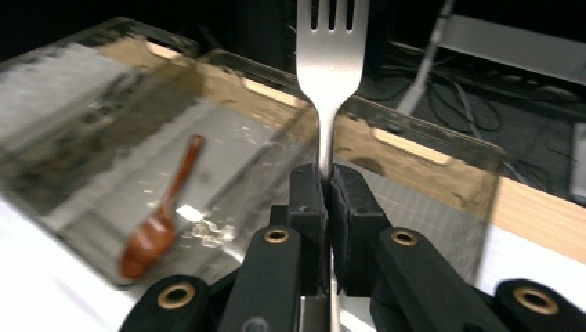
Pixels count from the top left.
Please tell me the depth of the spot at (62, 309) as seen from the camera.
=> 24.6 cm
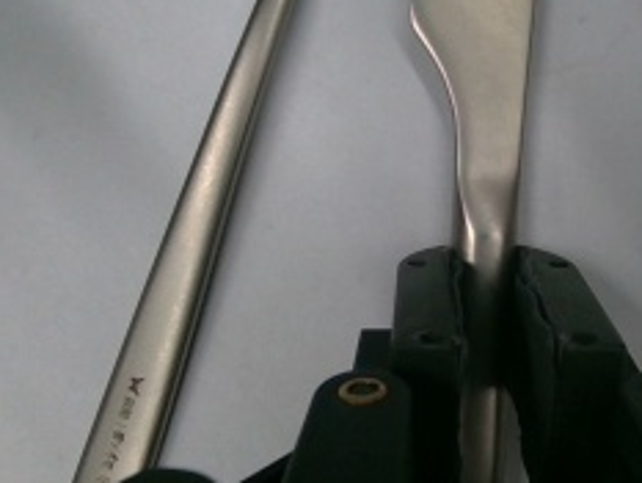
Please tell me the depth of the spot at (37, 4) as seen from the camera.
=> 12.4 cm
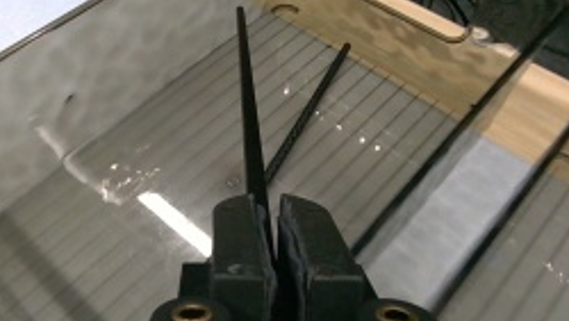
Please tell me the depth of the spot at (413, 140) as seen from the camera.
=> 27.3 cm
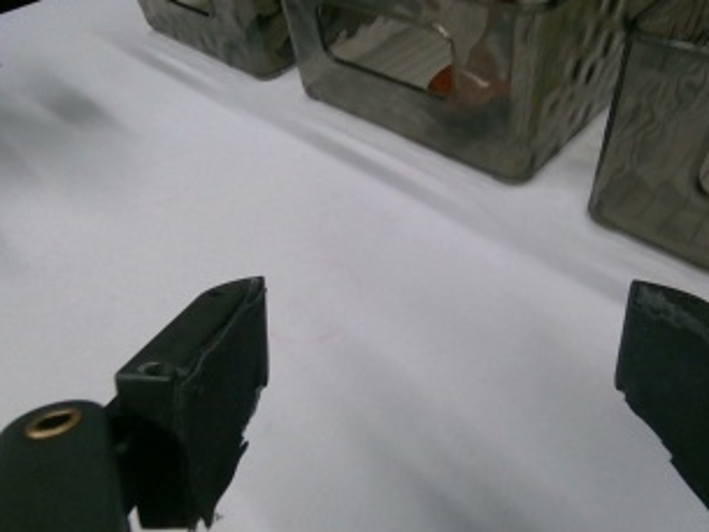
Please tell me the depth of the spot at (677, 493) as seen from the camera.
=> 12.8 cm
